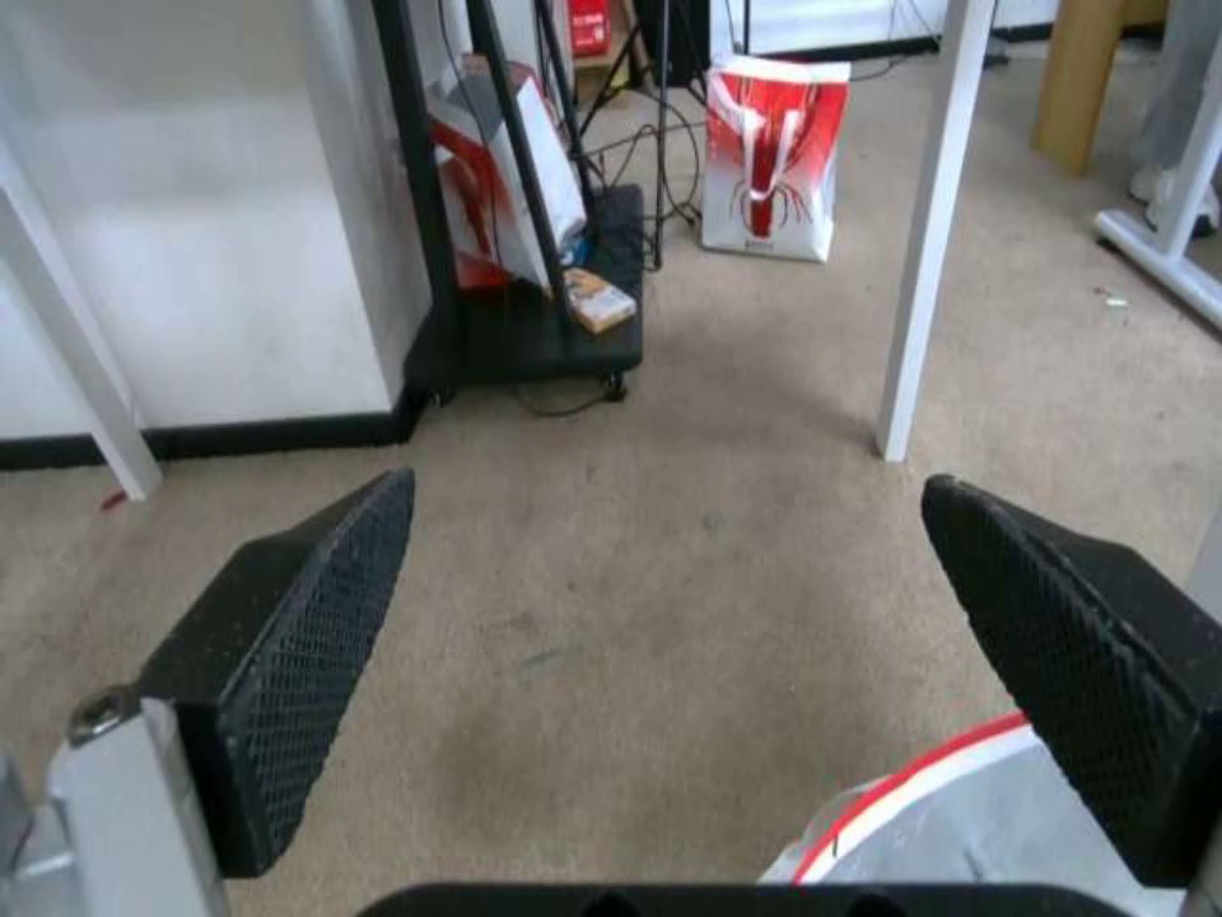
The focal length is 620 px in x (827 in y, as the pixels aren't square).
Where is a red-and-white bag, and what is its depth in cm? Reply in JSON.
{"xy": [774, 110], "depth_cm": 124.2}
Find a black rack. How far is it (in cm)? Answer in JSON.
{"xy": [490, 335], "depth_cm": 109.3}
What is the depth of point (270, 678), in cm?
7.2
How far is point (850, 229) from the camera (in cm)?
144.7
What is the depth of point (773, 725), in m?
0.651
